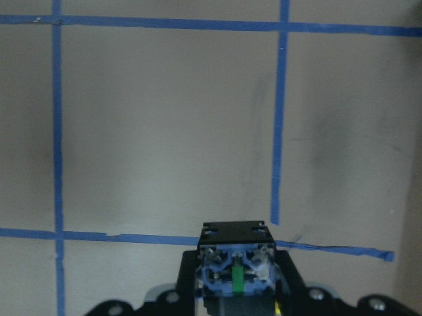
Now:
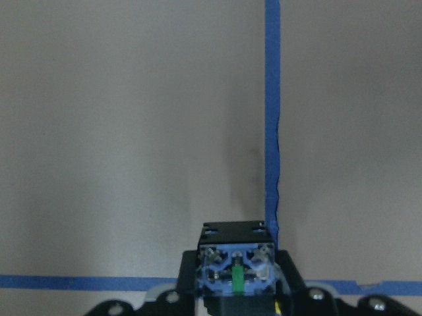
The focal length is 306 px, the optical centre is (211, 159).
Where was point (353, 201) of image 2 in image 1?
[105, 188]
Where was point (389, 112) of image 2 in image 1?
[126, 137]
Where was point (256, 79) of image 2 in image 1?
[50, 113]
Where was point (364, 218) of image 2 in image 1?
[111, 198]
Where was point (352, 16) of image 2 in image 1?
[106, 78]
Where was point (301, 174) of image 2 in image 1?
[75, 171]
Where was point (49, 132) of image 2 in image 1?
out of view
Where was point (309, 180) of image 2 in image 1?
[80, 174]
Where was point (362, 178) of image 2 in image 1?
[111, 174]
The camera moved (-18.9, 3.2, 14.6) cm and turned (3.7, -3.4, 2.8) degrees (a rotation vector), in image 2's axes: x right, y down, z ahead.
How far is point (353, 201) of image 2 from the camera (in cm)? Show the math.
In image 1: (105, 188)
Lens distortion: small
Without the rotation = (105, 188) rotated by (-3.7, 3.4, -2.8) degrees = (126, 212)
Parallax in x = 126 - 353 = -227 px
Pixels from centre = 126 - 211 = -85 px
Depth = (focal length * move right - pixels from centre * move ahead) / parallax = (306 * (-18.9) - (-85) * 14.6) / (-227) = (-5783.4 - (-1241)) / (-227) = -4542.4 / (-227) = 20.0 cm
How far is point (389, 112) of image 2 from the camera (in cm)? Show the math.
In image 1: (126, 137)
Lens distortion: small
Without the rotation = (126, 137) rotated by (-3.7, 3.4, -2.8) degrees = (145, 161)
Parallax in x = 145 - 389 = -244 px
Pixels from centre = 145 - 211 = -66 px
Depth = (focal length * move right - pixels from centre * move ahead) / parallax = (306 * (-18.9) - (-66) * 14.6) / (-244) = (-5783.4 - (-963.6)) / (-244) = -4819.8 / (-244) = 19.8 cm
